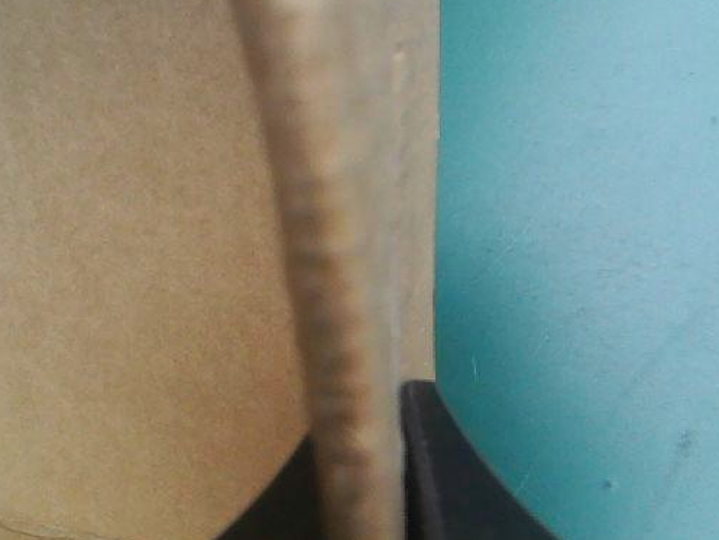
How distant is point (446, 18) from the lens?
0.367 meters

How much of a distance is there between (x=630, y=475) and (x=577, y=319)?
0.070 m

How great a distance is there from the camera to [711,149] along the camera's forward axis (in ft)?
1.048

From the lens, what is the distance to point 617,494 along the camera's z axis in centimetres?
31.1

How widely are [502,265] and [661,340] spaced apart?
0.253 feet

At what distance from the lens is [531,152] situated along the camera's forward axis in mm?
343

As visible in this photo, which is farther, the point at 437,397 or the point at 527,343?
the point at 527,343

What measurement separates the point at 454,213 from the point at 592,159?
6.9 centimetres

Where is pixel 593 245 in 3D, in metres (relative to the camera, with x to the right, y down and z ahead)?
(0.108, -0.011, 0.329)

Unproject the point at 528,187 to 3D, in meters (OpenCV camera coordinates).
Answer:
(0.082, -0.040, 0.341)

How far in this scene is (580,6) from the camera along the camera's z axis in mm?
347

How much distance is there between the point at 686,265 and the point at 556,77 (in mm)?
108

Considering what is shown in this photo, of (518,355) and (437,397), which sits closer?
(437,397)

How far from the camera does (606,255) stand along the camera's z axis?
1.071 ft

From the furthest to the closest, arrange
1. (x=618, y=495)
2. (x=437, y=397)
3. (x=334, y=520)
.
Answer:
(x=618, y=495)
(x=437, y=397)
(x=334, y=520)

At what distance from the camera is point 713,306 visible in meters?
0.310

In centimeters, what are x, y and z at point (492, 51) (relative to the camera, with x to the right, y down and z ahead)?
(6.7, -11.1, 35.7)

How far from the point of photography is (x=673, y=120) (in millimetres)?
326

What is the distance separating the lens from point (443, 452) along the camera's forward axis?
0.311ft

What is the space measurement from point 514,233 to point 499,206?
0.051 ft

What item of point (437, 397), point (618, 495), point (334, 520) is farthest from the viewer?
point (618, 495)

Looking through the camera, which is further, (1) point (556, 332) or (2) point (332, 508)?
(1) point (556, 332)
